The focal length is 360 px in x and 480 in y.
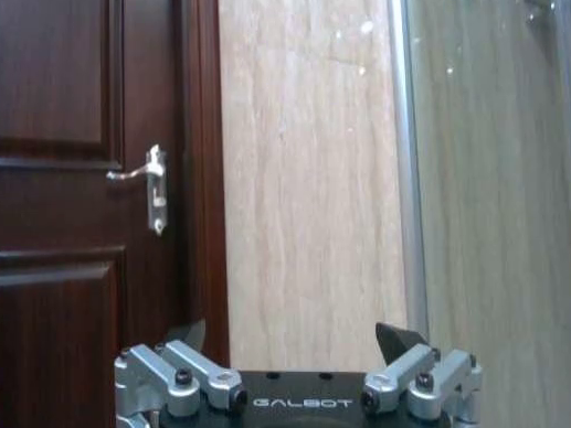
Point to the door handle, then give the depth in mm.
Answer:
[154,171], 784 mm

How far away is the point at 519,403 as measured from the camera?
728 millimetres

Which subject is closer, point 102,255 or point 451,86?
point 102,255

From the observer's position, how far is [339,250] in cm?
87.5

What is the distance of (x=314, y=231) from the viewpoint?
85.0 centimetres

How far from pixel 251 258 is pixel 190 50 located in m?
0.359

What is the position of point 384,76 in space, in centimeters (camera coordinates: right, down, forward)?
(27.1, -28.4, 99.0)

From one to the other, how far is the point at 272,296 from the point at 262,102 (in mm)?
332

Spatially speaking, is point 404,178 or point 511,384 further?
point 404,178

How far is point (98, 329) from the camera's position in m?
0.730

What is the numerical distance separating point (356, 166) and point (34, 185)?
72.1 cm

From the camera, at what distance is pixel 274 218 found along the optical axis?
0.809 m

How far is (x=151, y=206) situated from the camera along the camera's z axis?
0.782m

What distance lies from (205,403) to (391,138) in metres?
0.928

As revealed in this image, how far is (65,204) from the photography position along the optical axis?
721 mm

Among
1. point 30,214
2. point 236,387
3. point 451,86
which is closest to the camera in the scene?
point 236,387

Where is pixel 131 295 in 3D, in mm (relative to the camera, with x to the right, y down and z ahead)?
(-332, 131, 760)

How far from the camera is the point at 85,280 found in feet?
2.379
